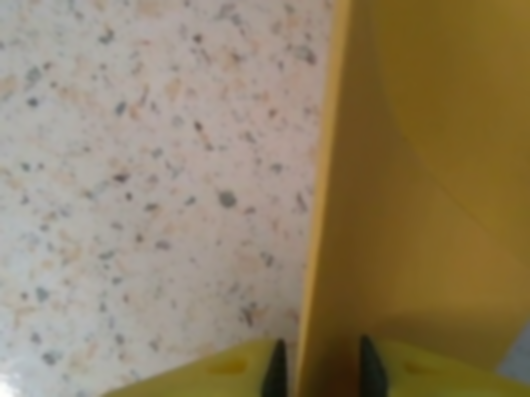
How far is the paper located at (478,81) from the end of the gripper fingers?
approx. 2.8 inches
